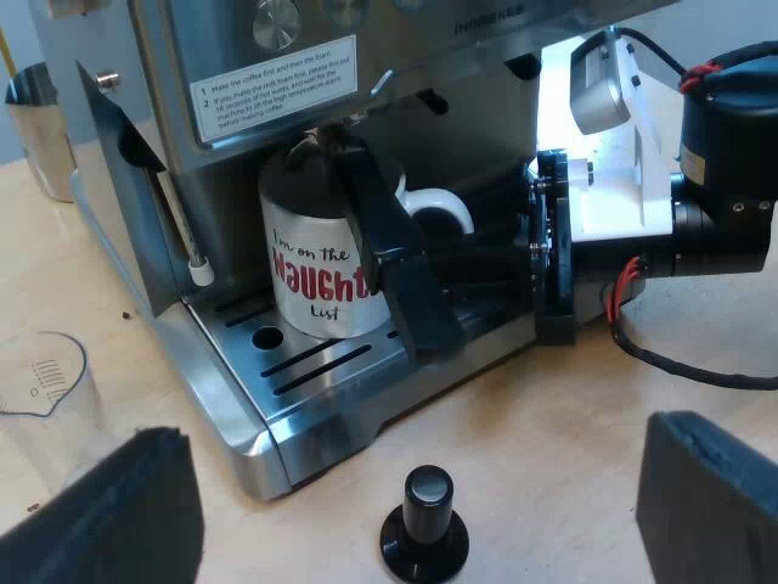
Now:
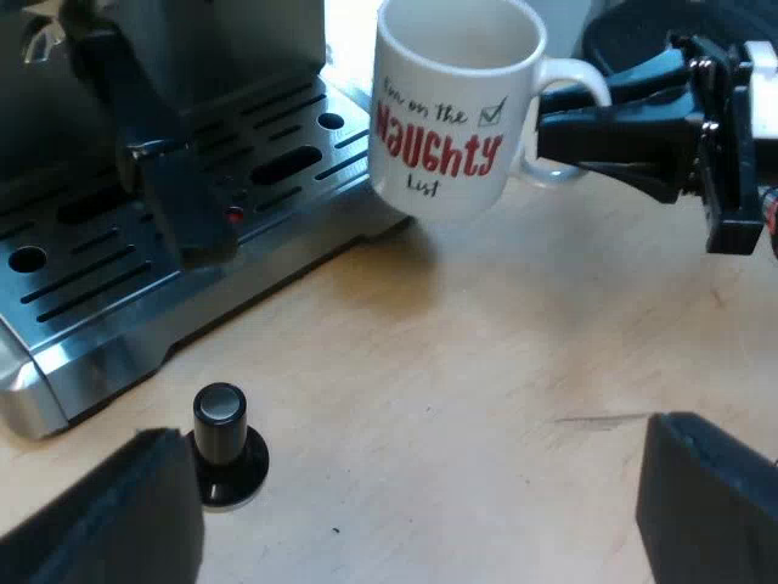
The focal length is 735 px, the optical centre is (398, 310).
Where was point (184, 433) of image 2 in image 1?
[388, 508]
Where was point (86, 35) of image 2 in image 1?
[341, 152]
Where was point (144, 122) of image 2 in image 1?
[387, 230]
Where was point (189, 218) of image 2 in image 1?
[423, 319]
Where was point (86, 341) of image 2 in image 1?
[313, 415]
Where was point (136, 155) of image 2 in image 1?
[381, 260]
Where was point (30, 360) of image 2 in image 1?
[266, 429]
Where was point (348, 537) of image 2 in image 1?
out of view
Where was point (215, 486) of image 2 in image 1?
[417, 564]
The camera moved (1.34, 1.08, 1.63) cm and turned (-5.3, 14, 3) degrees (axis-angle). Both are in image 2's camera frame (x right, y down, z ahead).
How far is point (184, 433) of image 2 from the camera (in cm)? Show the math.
Match in image 1: (388, 508)
Lens distortion: small
With the camera's turn undone = (388, 508) rotated by (5.3, -14, -3) degrees = (215, 446)
Disparity in x = 215 - 184 = 31 px
Pixels from centre = 215 - 398 = -183 px
Depth = (focal length * move right - pixels from centre * move ahead) / disparity = (735 * 1.34 - (-183) * 1.63) / 31 = (984.9 - (-298.29)) / 31 = 1283.19 / 31 = 41.4 cm
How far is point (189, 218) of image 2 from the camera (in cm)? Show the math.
Match in image 1: (423, 319)
Lens distortion: small
With the camera's turn undone = (423, 319) rotated by (5.3, -14, -3) degrees = (239, 253)
Disparity in x = 239 - 189 = 50 px
Pixels from centre = 239 - 398 = -159 px
Depth = (focal length * move right - pixels from centre * move ahead) / disparity = (735 * 1.34 - (-159) * 1.63) / 50 = (984.9 - (-259.17)) / 50 = 1244.07 / 50 = 24.9 cm
